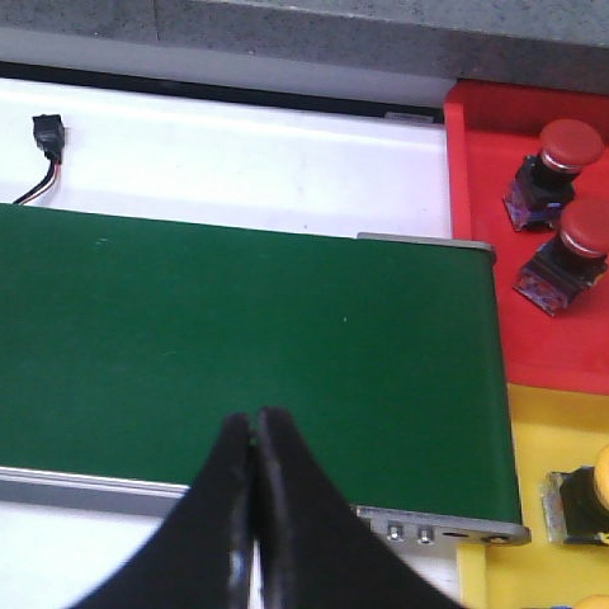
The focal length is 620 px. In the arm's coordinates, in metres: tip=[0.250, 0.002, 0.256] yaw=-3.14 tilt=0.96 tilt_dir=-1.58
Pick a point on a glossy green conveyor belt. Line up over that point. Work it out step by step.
Glossy green conveyor belt: at (27, 336)
Where the gripper would land: (266, 604)
Error right in the image ≈ -0.120 m
Error up in the image ≈ 0.121 m
Image right, in the arm's axes = (cos(yaw), sin(yaw)) = (cos(-3.14), sin(-3.14)) = (-1.000, -0.002)
Image up, in the arm's axes = (-sin(yaw), cos(yaw)) = (0.002, -1.000)
Move = error right × image right + error up × image up = -0.120 × (-1.000, -0.002) + 0.121 × (0.002, -1.000) = (0.120, -0.121) m
Target = tip + move = (0.250, 0.002) + (0.120, -0.121) = (0.370, -0.119) m
Length of the move = √(0.120² + (-0.121)²) = 0.170 m
Already lined up (within 0.02 m)? 0.170 ≥ 0.02, so no
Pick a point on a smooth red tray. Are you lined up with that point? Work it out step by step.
Smooth red tray: at (594, 348)
Where the gripper would land: (266, 604)
Error right in the image ≈ 0.210 m
Error up in the image ≈ 0.153 m
Image right, in the arm's axes = (cos(yaw), sin(yaw)) = (cos(-3.14), sin(-3.14)) = (-1.000, -0.002)
Image up, in the arm's axes = (-sin(yaw), cos(yaw)) = (0.002, -1.000)
Move = error right × image right + error up × image up = 0.210 × (-1.000, -0.002) + 0.153 × (0.002, -1.000) = (-0.210, -0.153) m
Target = tip + move = (0.250, 0.002) + (-0.210, -0.153) = (0.040, -0.151) m
Length of the move = √((-0.210)² + (-0.153)²) = 0.260 m
Lined up (within 0.02 m)? 0.260 ≥ 0.02, so no
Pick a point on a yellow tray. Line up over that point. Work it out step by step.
Yellow tray: at (560, 428)
Where the gripper would land: (266, 604)
Error right in the image ≈ 0.174 m
Error up in the image ≈ 0.100 m
Image right, in the arm's axes = (cos(yaw), sin(yaw)) = (cos(-3.14), sin(-3.14)) = (-1.000, -0.002)
Image up, in the arm's axes = (-sin(yaw), cos(yaw)) = (0.002, -1.000)
Move = error right × image right + error up × image up = 0.174 × (-1.000, -0.002) + 0.100 × (0.002, -1.000) = (-0.174, -0.100) m
Target = tip + move = (0.250, 0.002) + (-0.174, -0.100) = (0.076, -0.098) m
Length of the move = √((-0.174)² + (-0.100)²) = 0.201 m
Already lined up (within 0.02 m)? 0.201 ≥ 0.02, so no
